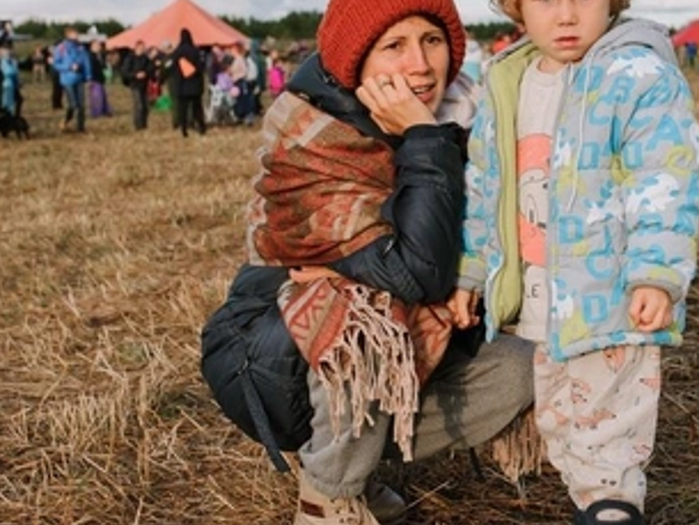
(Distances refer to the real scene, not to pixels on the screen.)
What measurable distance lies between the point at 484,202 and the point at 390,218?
0.79ft

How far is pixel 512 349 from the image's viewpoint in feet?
9.93

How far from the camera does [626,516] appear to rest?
2.63m

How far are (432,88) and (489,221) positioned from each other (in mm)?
361

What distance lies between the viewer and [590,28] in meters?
2.72

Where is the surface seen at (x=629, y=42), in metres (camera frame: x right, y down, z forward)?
(0.62, -0.49, 2.63)

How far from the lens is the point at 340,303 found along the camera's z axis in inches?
109

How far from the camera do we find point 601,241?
262 centimetres

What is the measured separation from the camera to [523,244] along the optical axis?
281 centimetres

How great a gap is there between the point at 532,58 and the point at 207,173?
1100 centimetres

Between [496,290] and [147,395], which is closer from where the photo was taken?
[496,290]

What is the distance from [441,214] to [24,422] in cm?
214

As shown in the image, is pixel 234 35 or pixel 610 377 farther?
pixel 234 35

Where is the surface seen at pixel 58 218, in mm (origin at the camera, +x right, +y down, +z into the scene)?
(-2317, -354, 9880)

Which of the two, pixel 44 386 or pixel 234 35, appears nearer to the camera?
pixel 44 386

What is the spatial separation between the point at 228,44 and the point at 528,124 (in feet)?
112

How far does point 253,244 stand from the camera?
308cm

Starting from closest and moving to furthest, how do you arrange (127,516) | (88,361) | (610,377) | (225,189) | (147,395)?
(610,377) < (127,516) < (147,395) < (88,361) < (225,189)

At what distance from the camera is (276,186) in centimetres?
292

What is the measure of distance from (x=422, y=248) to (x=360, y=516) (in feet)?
2.30

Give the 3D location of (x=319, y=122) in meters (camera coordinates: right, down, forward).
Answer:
(-0.07, -0.34, 2.89)

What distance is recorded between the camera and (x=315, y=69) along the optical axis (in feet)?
9.83

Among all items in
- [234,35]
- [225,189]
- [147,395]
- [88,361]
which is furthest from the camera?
[234,35]
